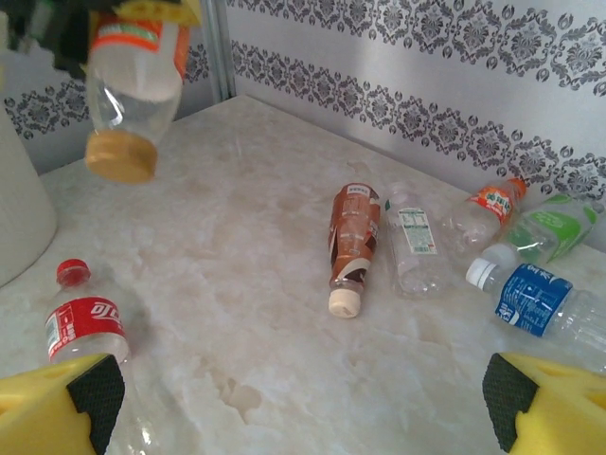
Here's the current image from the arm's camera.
Say the depth of the surface at column 492, row 76. Answer in cm. Round it. Reply in plain English. Answer: Estimated at 46 cm.
Please give distance of the surface at column 367, row 411 from the surface at column 406, row 378. Answer in cm. Round it. Reply in plain English. Answer: 5 cm
Which sits in front relative to the camera, the surface at column 406, row 378 or the surface at column 461, row 207? Reply in plain English. Answer: the surface at column 406, row 378
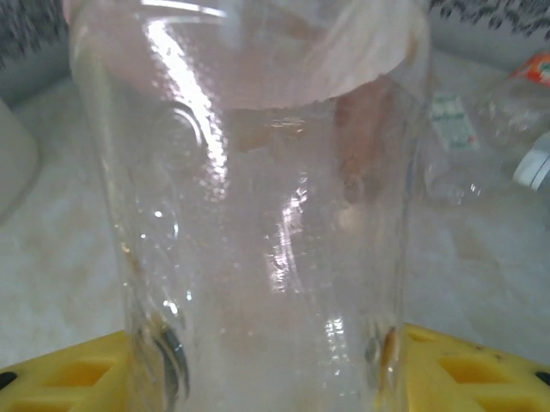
Say the depth of the surface at column 44, row 57. Answer in cm. Round it. Reply in plain English. Answer: Estimated at 55 cm.
Please give distance of the surface at column 487, row 54 from the surface at column 486, row 174. Answer in cm. Round it. Reply in plain English. Answer: 24 cm
Which sits in front relative to the camera, the surface at column 459, row 75 or the surface at column 443, row 153? Reply in plain English. Answer: the surface at column 443, row 153
